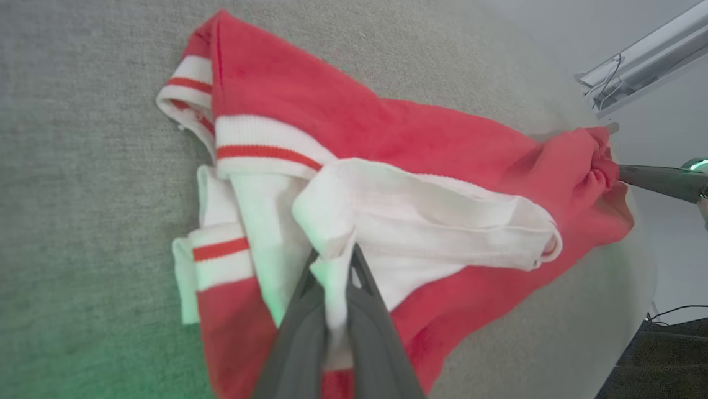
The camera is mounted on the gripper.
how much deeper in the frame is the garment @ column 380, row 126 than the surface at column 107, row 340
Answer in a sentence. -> That's about 7.5 centimeters.
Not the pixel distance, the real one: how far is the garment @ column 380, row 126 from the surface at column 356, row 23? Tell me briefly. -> ~8.1 centimeters
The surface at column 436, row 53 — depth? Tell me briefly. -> Looks like 23.1 centimeters.
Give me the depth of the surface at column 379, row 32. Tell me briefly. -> Maybe 19.9 centimeters.
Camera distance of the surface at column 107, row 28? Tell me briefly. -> Looks like 11.0 centimeters.
